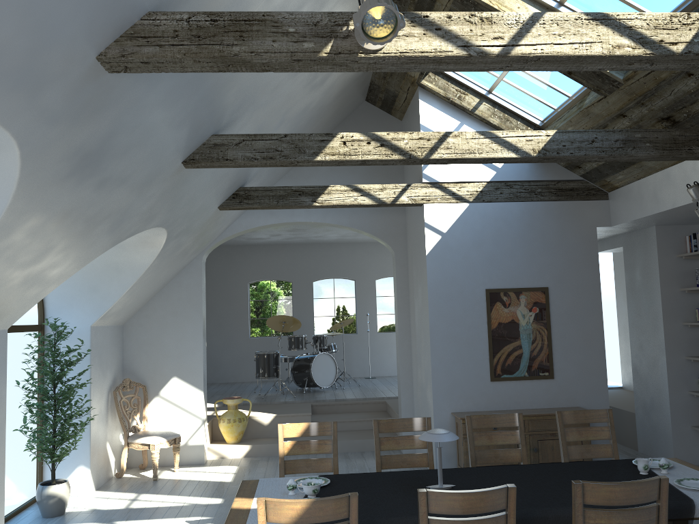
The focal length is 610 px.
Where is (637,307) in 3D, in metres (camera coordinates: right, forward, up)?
(3.61, 7.59, -0.57)

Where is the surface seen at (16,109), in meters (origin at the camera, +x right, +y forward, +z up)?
(-1.52, 2.75, 0.69)

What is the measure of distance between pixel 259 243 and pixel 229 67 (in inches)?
392

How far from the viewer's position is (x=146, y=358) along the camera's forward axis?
7843 mm

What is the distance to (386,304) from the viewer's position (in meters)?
13.4

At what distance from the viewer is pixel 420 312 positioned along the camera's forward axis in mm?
7394

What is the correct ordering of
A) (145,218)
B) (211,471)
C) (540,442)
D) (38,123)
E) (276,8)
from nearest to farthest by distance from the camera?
(38,123) < (276,8) < (145,218) < (540,442) < (211,471)

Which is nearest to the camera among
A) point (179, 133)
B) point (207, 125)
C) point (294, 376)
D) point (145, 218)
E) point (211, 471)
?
point (179, 133)

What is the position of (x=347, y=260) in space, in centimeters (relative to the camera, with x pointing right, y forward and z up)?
(-4, 1334, 2)

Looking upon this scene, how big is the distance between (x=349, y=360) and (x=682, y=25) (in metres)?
10.7

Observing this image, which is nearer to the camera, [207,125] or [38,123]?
[38,123]

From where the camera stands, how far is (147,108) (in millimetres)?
3711

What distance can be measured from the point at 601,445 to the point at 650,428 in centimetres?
304

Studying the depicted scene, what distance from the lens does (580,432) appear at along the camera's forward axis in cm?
489

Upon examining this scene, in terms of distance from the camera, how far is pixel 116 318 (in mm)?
7289

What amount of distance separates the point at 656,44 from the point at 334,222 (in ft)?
17.8

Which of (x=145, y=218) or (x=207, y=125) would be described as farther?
(x=145, y=218)

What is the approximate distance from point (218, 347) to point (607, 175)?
887 cm

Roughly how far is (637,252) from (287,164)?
4.87 metres

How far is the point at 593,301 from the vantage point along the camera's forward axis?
276 inches

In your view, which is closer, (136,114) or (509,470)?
(136,114)

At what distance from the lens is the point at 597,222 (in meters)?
7.10

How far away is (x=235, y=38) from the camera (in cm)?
295
